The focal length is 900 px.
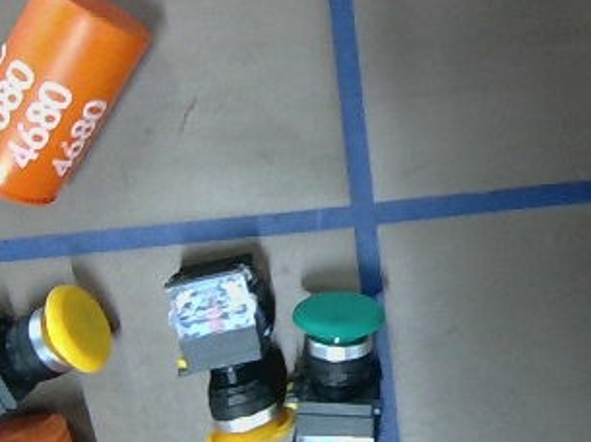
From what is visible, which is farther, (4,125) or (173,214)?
(173,214)

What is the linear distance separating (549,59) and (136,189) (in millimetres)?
186

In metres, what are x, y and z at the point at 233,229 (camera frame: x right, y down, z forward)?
(-0.027, 0.004, 0.401)

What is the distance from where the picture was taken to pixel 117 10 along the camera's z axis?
1.226 ft

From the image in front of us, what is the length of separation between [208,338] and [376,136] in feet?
0.36

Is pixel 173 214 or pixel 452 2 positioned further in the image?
pixel 173 214

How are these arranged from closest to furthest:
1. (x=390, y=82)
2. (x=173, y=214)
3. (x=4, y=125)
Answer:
1. (x=4, y=125)
2. (x=390, y=82)
3. (x=173, y=214)

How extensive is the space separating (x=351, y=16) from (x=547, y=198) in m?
0.12

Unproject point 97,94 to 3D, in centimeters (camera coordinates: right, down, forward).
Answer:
(-7.6, -4.9, 35.6)

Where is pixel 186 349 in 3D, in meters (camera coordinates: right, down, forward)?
(-0.044, 0.053, 0.384)

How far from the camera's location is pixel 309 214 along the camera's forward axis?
0.40 meters

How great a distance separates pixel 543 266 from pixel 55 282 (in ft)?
0.70

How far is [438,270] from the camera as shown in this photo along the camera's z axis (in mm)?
396

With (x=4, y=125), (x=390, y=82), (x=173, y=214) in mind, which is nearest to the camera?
(x=4, y=125)

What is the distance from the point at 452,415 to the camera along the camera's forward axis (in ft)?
1.35

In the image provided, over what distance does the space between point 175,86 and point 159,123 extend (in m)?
0.02

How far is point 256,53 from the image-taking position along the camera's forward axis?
38.0 centimetres

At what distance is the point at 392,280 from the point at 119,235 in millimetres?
121

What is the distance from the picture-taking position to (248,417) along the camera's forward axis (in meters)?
0.39

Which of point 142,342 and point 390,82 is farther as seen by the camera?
point 142,342

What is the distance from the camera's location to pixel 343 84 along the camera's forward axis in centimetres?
37.9

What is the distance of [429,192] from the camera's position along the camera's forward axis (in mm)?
387

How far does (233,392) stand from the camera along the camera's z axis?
387 millimetres
